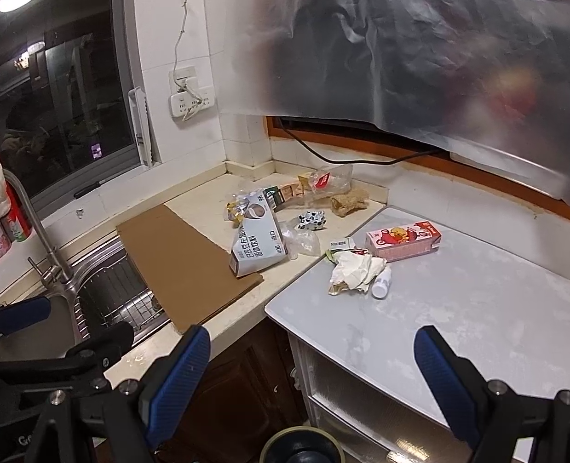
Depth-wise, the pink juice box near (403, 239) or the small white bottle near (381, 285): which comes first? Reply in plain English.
The nearer one is the small white bottle.
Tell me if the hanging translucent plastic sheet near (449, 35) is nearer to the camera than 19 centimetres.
No
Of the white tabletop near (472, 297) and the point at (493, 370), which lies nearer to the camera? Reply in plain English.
Should be the point at (493, 370).
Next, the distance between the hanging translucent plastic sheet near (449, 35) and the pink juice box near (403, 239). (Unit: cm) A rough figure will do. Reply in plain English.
That's roughly 38 centimetres.
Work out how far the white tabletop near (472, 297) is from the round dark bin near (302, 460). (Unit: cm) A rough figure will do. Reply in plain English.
Roughly 82 centimetres in a straight line.
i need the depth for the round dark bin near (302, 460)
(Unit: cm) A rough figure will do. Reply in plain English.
I'd estimate 73 centimetres.
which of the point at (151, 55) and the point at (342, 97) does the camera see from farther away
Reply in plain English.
The point at (151, 55) is deeper.
